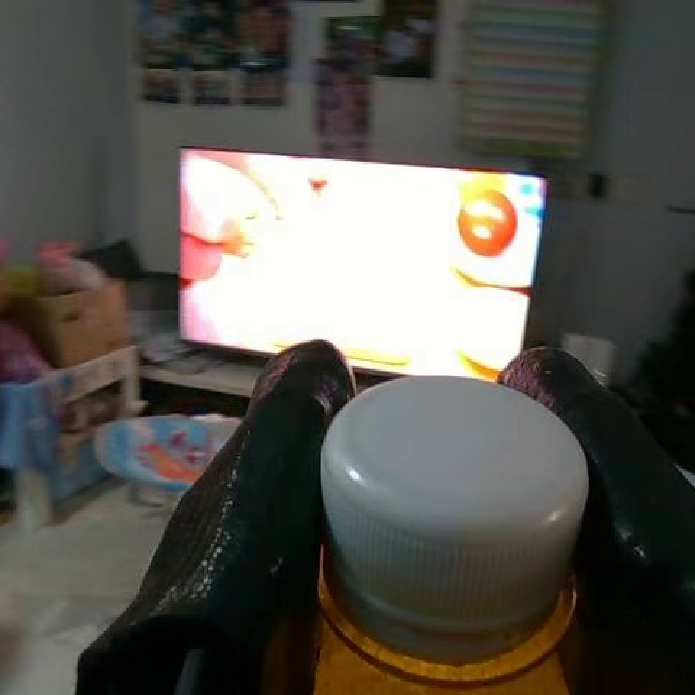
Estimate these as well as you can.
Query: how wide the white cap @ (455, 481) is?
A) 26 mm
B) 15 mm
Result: A
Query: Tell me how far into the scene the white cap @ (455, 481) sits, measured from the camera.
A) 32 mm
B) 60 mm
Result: B
